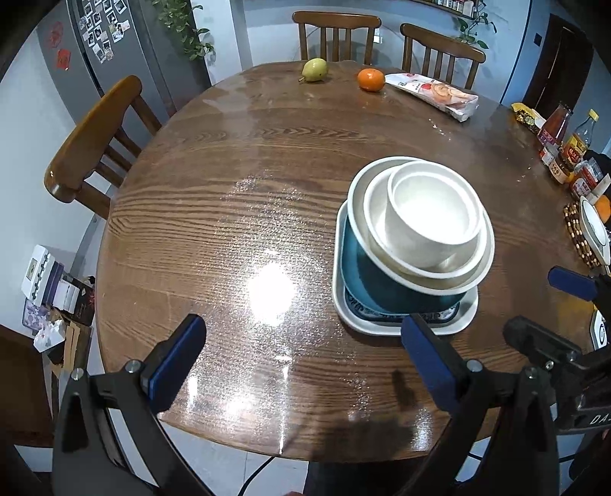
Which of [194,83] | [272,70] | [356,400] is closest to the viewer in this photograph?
[356,400]

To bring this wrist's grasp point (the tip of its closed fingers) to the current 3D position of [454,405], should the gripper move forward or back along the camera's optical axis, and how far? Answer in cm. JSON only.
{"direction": "back", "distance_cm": 7.5}

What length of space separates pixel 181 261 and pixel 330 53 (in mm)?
1325

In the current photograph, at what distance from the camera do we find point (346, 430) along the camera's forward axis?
0.529ft

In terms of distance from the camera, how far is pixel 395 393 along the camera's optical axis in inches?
6.90

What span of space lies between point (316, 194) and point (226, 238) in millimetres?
119

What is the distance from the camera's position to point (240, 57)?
3.261 feet

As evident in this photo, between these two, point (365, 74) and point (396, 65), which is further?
point (396, 65)

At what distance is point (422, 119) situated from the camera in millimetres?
369

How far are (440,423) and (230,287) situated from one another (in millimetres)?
258

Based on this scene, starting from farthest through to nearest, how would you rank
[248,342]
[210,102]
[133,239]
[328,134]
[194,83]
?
1. [194,83]
2. [210,102]
3. [328,134]
4. [133,239]
5. [248,342]

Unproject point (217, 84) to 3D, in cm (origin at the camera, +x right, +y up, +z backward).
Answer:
(-24.0, 44.4, -48.3)

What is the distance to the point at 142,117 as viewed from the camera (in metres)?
0.457

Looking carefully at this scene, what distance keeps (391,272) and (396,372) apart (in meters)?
0.107

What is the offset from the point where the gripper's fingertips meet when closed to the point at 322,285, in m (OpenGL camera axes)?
(0.016, -0.001, -0.097)

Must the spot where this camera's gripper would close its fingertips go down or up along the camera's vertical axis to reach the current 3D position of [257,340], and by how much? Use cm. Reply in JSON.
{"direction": "down", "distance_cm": 5.0}

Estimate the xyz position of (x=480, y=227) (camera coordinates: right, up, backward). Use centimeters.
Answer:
(13.6, 1.7, -14.6)

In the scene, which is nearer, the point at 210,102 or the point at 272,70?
the point at 210,102

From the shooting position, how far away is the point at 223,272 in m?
0.237

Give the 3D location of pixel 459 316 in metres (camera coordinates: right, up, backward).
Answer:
(0.151, -0.066, -0.189)

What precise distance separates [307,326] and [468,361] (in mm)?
158

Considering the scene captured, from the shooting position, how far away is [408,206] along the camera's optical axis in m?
0.195

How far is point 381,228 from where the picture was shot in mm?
182

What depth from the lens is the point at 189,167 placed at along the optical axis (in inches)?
12.58

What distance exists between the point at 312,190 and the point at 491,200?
280 mm

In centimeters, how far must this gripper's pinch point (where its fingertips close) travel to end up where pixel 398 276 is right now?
6.8

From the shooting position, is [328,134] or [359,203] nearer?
[359,203]
